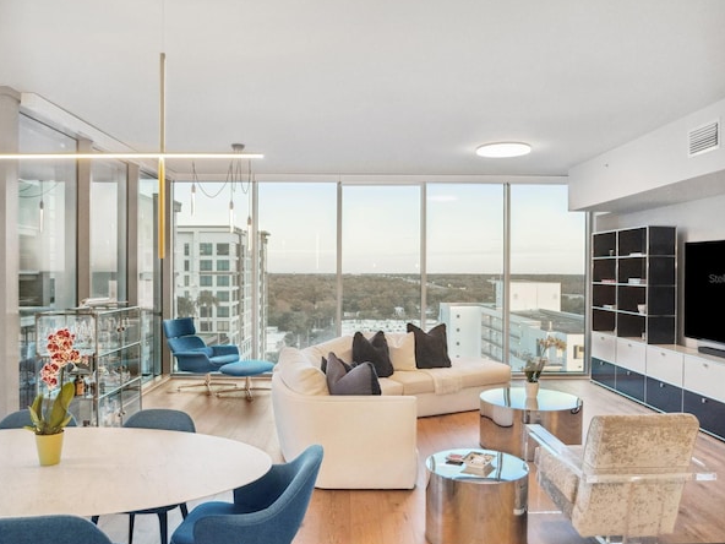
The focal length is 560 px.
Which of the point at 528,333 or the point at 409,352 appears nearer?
the point at 409,352

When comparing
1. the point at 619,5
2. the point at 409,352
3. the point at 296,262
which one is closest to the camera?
the point at 619,5

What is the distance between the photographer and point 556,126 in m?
4.98

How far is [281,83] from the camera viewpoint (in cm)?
391

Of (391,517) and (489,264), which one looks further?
(489,264)

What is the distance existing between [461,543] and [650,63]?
302cm

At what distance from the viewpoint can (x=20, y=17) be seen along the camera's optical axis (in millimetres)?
2919

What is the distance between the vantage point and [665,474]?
2.68m

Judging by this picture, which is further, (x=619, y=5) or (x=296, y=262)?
(x=296, y=262)

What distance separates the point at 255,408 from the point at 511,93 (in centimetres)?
398

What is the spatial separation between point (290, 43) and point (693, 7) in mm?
2091

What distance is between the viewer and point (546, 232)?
7716mm

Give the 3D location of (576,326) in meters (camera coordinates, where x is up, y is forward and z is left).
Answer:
(-0.76, 7.79, -2.96)

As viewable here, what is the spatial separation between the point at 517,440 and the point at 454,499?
1745mm

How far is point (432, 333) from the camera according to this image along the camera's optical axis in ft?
20.5

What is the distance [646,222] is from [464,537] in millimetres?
5258

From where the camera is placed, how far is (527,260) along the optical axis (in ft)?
25.2

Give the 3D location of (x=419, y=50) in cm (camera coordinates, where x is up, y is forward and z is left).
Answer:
(130, 332, -33)

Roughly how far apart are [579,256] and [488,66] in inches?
193

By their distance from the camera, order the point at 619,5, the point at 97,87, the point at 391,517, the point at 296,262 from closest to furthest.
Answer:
the point at 619,5, the point at 391,517, the point at 97,87, the point at 296,262

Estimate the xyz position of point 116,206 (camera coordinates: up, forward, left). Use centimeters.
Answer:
(71, 610, 265)

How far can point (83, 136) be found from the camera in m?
5.12

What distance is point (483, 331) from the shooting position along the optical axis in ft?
25.4
